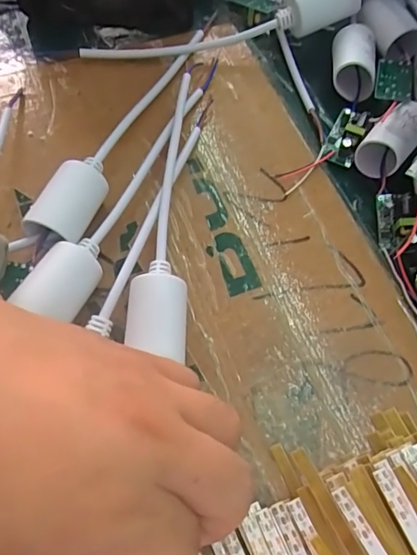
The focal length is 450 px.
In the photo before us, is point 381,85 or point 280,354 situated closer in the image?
point 280,354

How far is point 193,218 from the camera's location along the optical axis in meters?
0.257

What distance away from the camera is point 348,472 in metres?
0.193

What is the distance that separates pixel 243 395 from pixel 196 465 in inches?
2.87

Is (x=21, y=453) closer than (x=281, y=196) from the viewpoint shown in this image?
Yes

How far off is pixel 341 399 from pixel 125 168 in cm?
17.8

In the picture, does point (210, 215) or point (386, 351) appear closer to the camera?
point (386, 351)

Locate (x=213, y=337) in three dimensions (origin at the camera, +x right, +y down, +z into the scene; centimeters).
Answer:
(0.3, 3.1, 23.1)

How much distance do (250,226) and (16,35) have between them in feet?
0.704

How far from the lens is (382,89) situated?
27.4 centimetres

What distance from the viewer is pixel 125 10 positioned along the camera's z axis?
1.043ft

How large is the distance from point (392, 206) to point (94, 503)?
0.217 metres

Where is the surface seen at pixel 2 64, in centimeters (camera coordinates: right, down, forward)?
(-13.6, -14.0, 29.9)

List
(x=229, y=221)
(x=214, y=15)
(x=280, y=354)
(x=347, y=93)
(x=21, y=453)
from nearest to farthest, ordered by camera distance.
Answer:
(x=21, y=453)
(x=280, y=354)
(x=229, y=221)
(x=347, y=93)
(x=214, y=15)

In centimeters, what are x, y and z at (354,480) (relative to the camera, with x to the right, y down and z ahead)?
(6.2, 8.6, 19.1)

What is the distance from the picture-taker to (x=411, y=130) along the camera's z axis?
259mm

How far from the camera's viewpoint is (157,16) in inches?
12.59

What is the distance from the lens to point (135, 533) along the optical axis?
133 millimetres

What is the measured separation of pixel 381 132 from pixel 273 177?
0.066 m

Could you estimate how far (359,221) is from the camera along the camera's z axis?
26.6cm

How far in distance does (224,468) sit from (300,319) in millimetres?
101

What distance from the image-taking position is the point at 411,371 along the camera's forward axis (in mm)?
227

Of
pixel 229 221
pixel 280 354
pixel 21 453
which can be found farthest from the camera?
pixel 229 221
